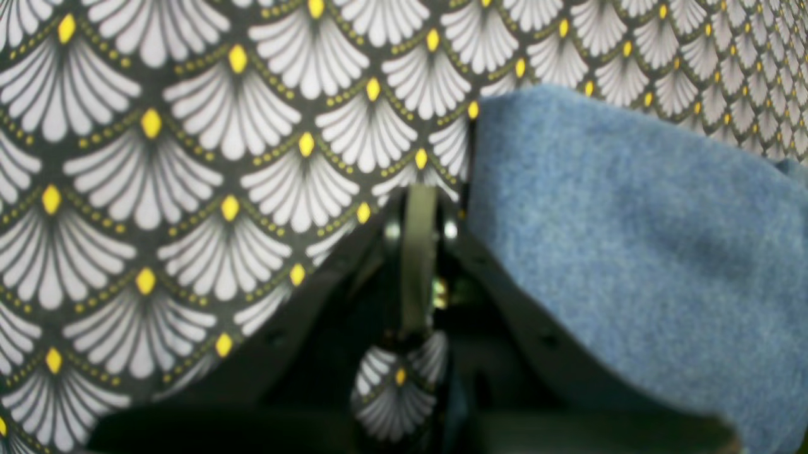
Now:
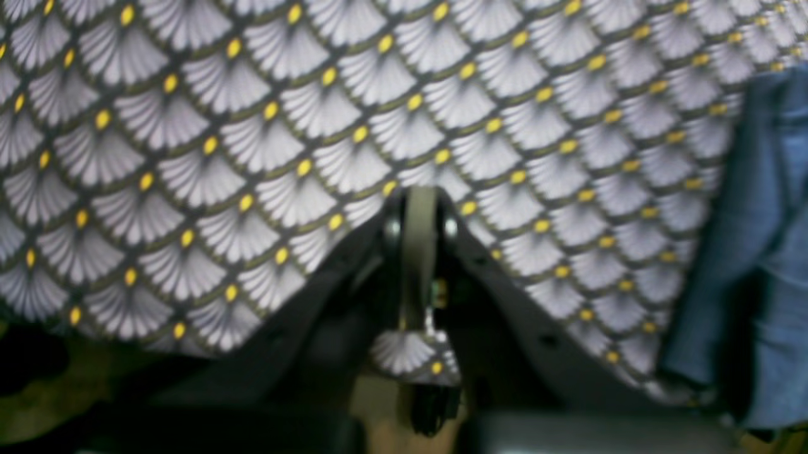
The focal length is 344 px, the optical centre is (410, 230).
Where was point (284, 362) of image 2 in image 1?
on the gripper
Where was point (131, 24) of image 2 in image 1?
out of view
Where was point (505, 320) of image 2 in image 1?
on the gripper
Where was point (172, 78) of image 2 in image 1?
out of view
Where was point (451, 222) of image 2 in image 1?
on the gripper
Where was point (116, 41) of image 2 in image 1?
out of view
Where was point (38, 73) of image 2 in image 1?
out of view
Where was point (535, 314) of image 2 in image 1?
on the gripper
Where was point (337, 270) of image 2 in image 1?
on the gripper
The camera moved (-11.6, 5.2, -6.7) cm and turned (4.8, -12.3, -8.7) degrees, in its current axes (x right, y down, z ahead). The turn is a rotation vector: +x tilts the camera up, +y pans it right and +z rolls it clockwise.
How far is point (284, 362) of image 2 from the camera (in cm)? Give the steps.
In image 1: it moves with the camera, so can't triangulate
Depth: about 5.8 cm
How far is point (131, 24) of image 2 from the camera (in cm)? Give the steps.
In image 1: out of view, so can't triangulate
Depth: about 13.6 cm
